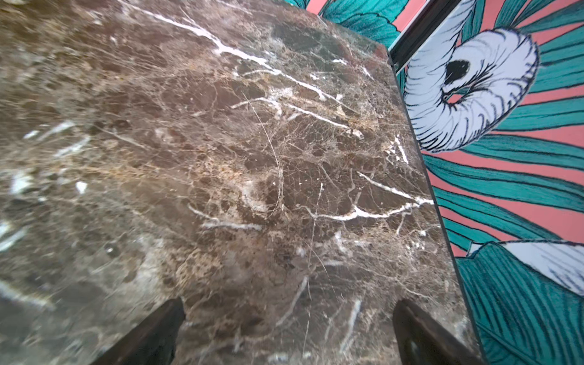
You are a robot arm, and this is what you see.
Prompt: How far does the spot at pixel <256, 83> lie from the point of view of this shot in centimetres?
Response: Approximately 24.7 cm.

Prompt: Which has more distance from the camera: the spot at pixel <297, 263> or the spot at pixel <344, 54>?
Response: The spot at pixel <344, 54> is more distant.

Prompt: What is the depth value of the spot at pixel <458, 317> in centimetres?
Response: Somewhere near 22.6 cm.

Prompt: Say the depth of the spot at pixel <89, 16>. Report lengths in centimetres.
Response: The depth is 19.8 cm.

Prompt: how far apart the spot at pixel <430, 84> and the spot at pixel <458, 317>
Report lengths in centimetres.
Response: About 36.3 cm, straight-line.

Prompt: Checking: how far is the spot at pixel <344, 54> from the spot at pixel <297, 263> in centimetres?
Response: Close to 31.4 cm.

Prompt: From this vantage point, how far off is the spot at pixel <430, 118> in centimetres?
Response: About 39.6 cm from the camera.

